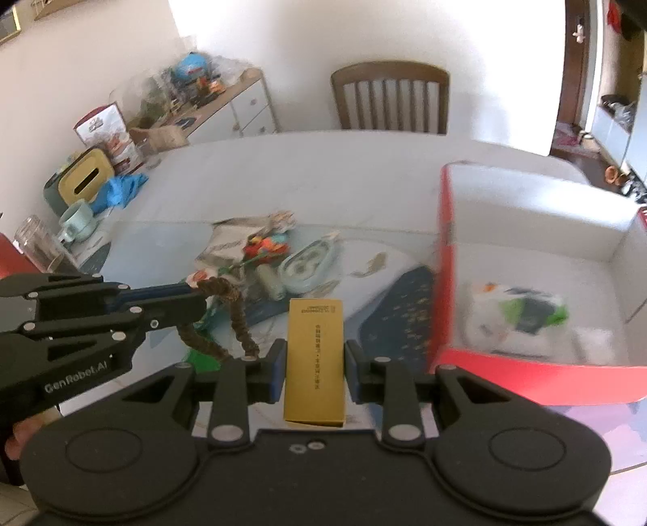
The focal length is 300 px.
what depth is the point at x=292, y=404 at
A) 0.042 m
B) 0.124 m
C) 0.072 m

B

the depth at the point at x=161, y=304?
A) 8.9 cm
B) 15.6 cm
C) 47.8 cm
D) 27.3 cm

B

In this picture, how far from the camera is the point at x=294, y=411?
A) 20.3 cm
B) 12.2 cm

B

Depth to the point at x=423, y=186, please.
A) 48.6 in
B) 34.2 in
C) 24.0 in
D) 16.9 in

D

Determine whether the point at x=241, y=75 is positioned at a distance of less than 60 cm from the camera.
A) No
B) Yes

A

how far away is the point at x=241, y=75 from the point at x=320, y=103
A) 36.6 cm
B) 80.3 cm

A

